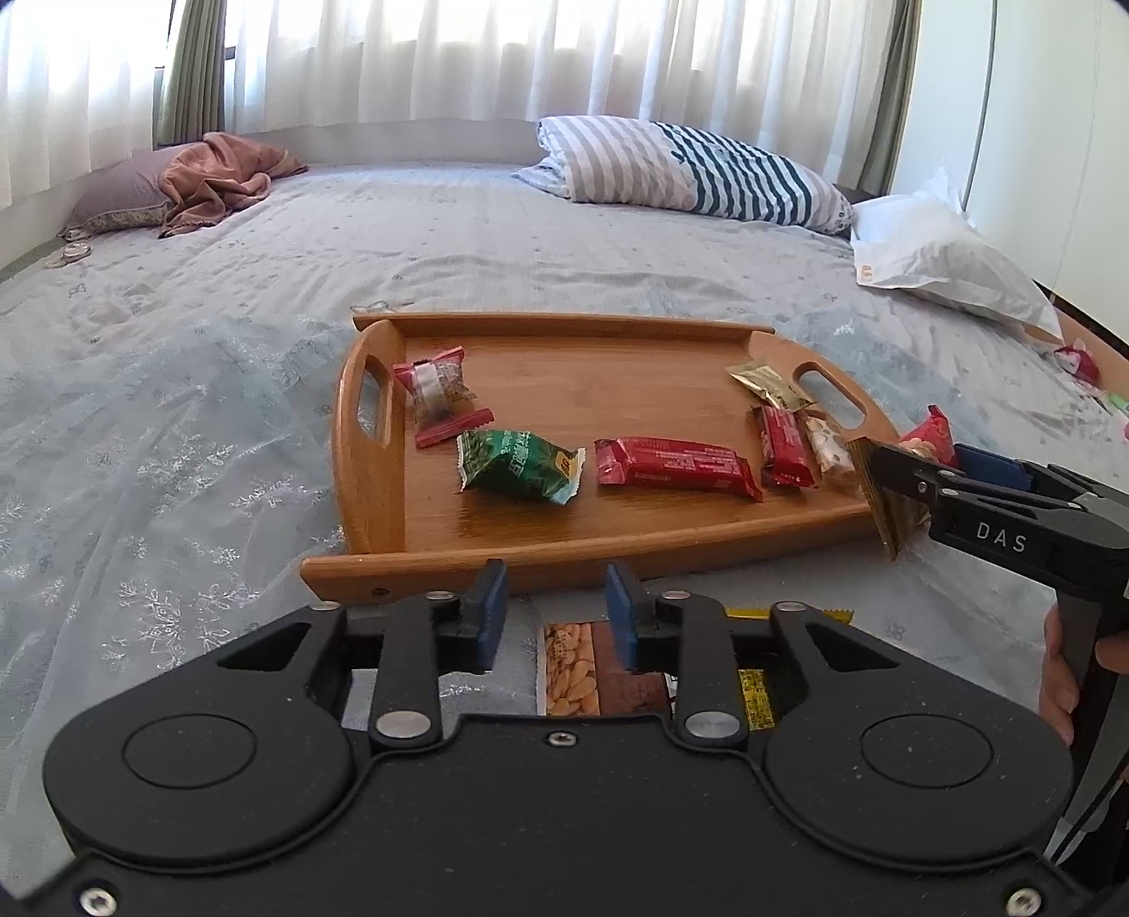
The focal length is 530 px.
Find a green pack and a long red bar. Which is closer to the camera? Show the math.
Green pack: pixel (518, 465), depth ≈ 24.5 cm
Long red bar: pixel (673, 465), depth ≈ 27.9 cm
Depths: 24.5 < 27.9
Closer: green pack
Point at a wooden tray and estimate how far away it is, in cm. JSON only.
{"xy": [367, 486], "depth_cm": 23.1}
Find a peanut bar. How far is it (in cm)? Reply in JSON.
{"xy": [599, 667], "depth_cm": 18.2}
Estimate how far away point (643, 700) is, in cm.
16.7
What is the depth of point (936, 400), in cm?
42.9
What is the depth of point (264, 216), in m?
0.764
